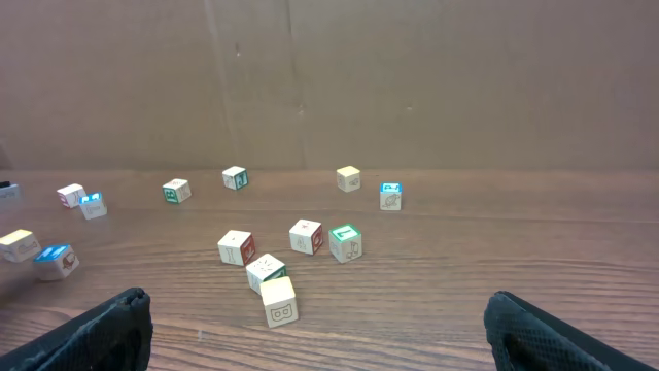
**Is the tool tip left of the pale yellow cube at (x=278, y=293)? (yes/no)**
no

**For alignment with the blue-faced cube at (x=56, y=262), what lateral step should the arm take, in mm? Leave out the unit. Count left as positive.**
322

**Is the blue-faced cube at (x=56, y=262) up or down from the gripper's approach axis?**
down

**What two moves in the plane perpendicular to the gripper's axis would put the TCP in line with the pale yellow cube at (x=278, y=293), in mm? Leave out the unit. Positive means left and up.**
[46, -152]

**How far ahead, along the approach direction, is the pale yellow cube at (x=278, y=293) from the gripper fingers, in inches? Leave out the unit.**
6.7

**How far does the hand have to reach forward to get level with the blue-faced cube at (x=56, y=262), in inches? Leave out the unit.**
9.6

